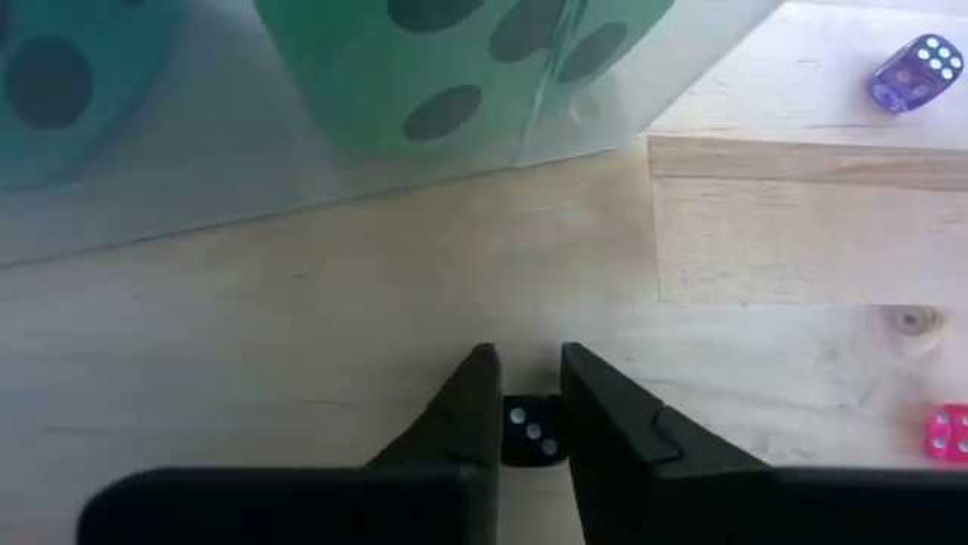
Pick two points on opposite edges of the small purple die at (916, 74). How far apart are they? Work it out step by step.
Physical size ≈ 1.5 cm
Edges: (897, 52), (935, 97)
Size in pixels = √((935 - 897)² + (97 - 52)²) = 59 px
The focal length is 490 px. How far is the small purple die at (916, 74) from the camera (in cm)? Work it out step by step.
Depth = focal length · physical size / size in pixels = 490 · 1.5 / 59 = 12.5 cm
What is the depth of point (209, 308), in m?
0.10
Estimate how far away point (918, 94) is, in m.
0.13
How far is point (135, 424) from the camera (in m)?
0.10
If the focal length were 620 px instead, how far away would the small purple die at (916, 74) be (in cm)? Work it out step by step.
Depth = focal length · physical size / size in pixels = 620 · 1.5 / 59 = 15.8 cm
